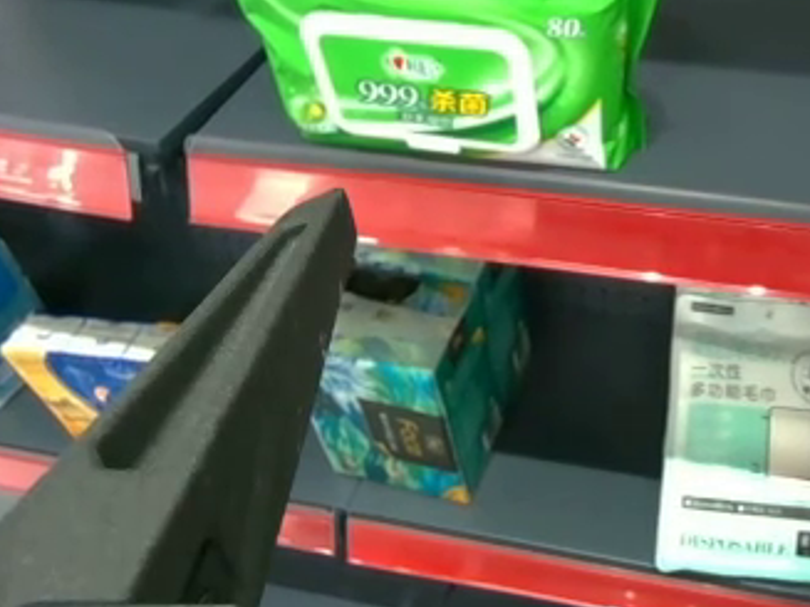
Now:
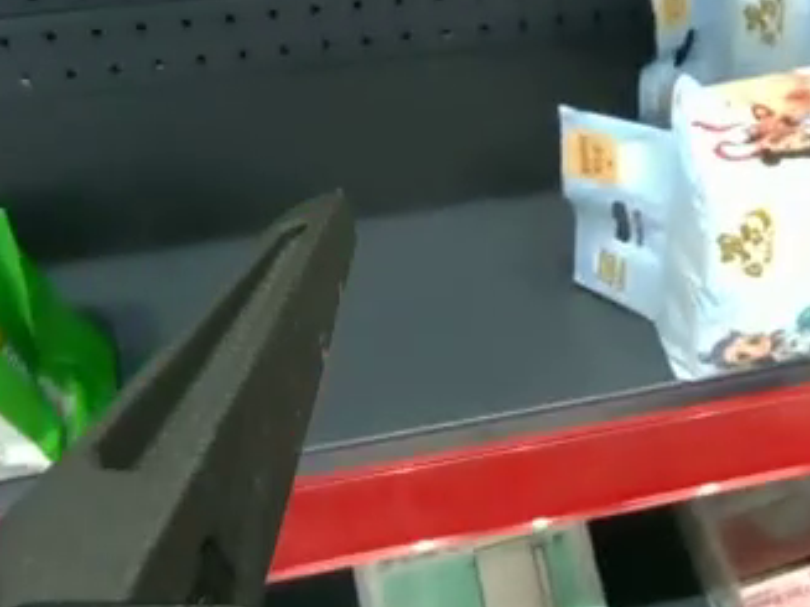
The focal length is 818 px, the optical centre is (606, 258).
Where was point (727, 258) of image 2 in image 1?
out of view
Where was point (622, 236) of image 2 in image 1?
out of view
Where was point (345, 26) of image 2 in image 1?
out of view
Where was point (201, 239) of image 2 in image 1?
[691, 62]
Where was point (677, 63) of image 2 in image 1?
out of view
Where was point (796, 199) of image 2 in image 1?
out of view
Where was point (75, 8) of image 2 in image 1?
out of view
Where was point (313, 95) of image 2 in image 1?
out of view
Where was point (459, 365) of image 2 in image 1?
out of view
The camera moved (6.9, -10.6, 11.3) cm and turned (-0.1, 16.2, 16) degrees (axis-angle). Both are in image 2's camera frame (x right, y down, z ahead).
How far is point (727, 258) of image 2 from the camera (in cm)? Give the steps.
In image 1: out of view, so can't triangulate
Depth by eye: about 27.2 cm
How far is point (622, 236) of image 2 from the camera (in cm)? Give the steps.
In image 1: out of view, so can't triangulate
Depth by eye: about 32.7 cm
